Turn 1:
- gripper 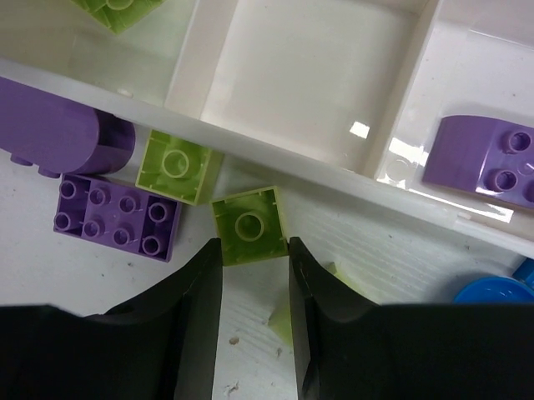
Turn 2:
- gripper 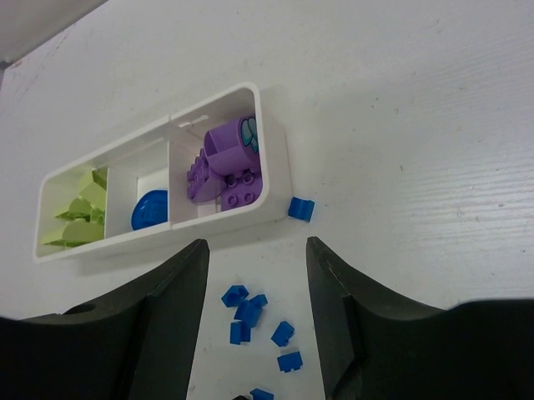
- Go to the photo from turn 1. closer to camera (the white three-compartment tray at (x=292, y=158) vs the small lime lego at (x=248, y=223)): The white three-compartment tray
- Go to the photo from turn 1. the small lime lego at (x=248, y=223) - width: 2.9 cm
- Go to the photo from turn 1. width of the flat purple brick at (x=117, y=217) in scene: 3.2 cm
